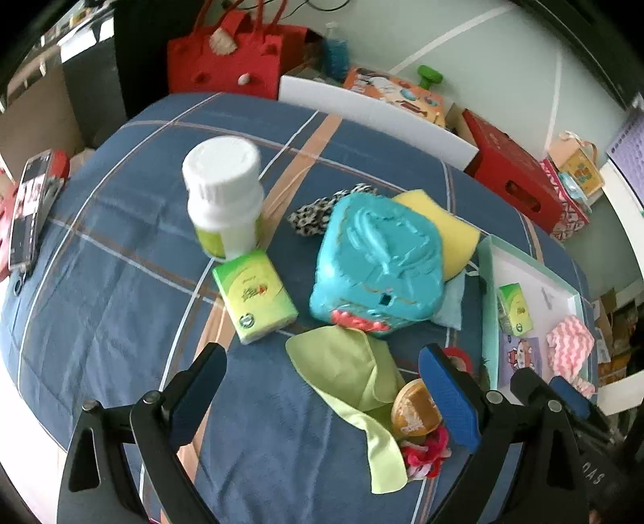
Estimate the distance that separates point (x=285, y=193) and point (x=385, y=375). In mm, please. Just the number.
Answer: 203
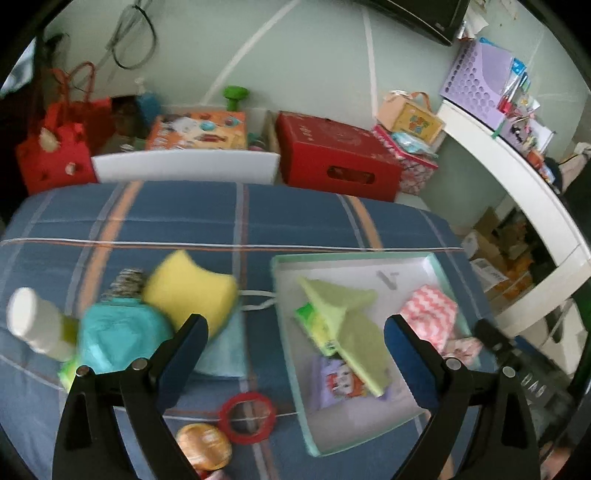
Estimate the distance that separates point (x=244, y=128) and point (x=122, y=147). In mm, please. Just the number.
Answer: 290
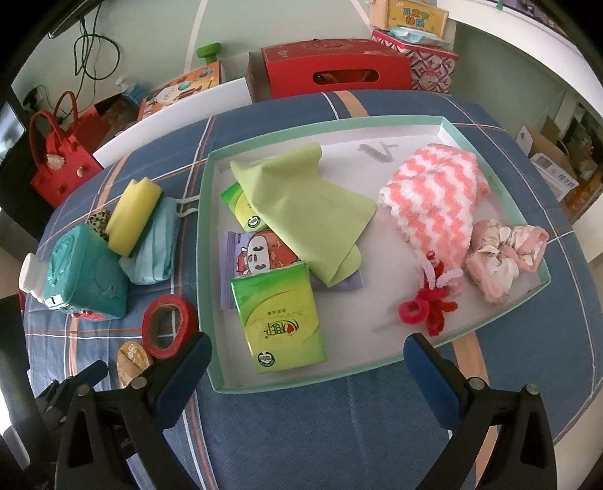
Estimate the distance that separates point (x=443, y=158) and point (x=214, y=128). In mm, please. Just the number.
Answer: 323
